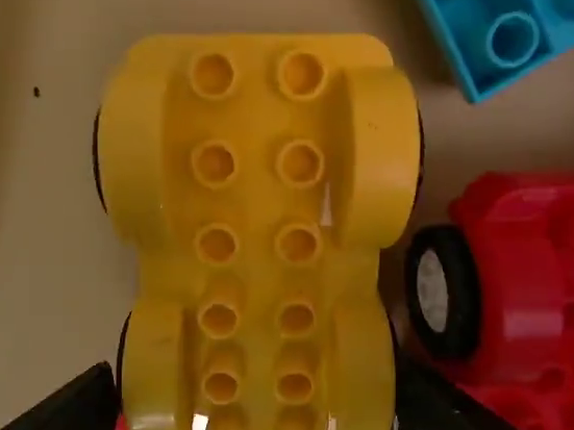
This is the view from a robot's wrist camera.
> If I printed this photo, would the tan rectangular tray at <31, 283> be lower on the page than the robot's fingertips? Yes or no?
no
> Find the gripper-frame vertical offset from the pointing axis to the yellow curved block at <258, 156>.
5.2 cm up
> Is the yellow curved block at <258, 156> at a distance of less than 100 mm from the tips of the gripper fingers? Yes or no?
yes
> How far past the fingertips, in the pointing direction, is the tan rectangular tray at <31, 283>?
about 2.5 cm
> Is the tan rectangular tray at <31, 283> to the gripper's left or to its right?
left
